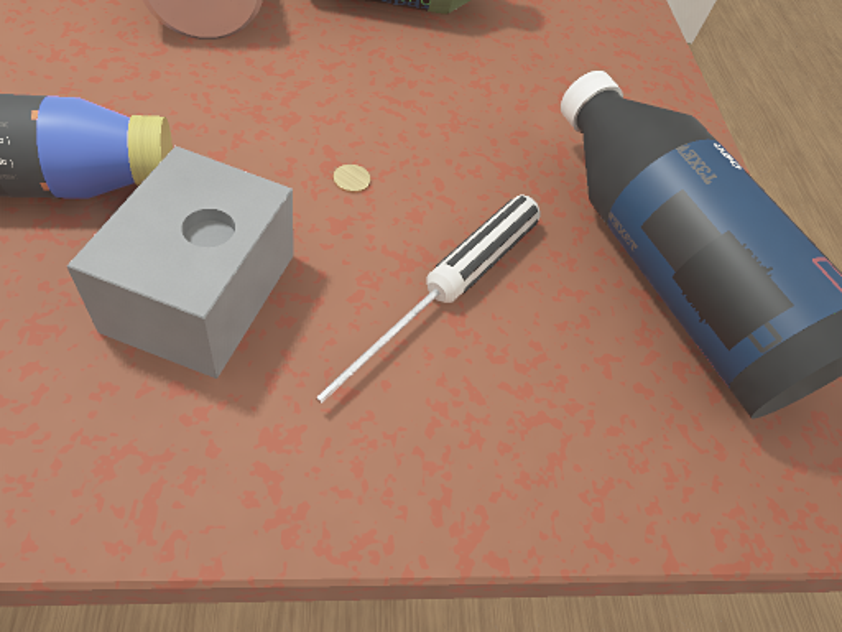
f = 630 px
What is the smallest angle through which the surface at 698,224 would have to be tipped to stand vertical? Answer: about 43 deg
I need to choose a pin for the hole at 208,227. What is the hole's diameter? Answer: about 0.02 m
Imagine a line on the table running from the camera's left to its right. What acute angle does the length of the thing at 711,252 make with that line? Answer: about 66 deg
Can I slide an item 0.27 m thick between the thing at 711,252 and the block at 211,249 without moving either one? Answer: no
